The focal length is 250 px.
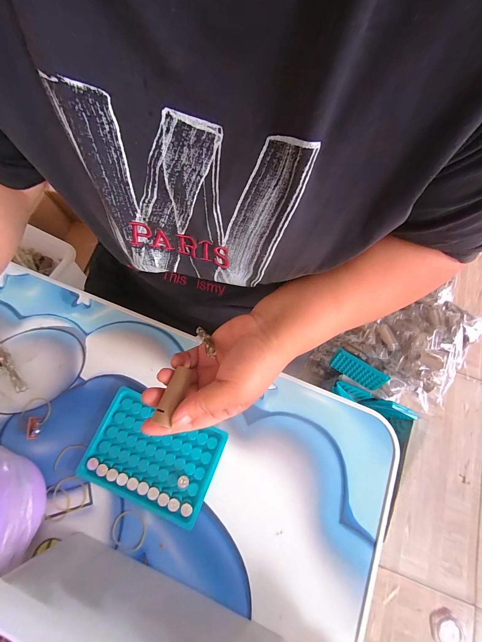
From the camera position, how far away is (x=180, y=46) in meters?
0.14

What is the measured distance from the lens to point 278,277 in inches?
8.71

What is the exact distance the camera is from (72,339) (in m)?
0.30

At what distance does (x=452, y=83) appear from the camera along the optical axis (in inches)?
4.46

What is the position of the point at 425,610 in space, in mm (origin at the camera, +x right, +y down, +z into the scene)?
(485, 761, 650)

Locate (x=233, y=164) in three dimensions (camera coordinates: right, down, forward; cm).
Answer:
(-0.5, -10.5, 16.6)

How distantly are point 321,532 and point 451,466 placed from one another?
766mm

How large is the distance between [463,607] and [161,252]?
1139mm

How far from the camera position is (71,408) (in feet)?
0.90

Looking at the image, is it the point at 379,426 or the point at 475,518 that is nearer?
the point at 379,426

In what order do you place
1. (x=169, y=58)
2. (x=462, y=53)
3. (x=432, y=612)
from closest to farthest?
(x=462, y=53) → (x=169, y=58) → (x=432, y=612)

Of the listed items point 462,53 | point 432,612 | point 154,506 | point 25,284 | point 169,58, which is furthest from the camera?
point 432,612

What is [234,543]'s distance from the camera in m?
0.25

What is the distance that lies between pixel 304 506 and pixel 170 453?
0.15 meters

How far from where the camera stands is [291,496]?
25.6 cm

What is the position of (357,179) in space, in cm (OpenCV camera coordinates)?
(7.1, -8.7, 15.2)

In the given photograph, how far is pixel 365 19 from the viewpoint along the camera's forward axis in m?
0.11

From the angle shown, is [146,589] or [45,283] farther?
[45,283]

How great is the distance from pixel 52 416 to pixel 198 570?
0.22 metres

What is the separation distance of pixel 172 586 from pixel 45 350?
277mm

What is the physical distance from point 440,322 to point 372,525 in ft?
1.63

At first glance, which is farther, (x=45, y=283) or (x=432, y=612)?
(x=432, y=612)

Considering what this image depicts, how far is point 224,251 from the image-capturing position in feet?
0.66
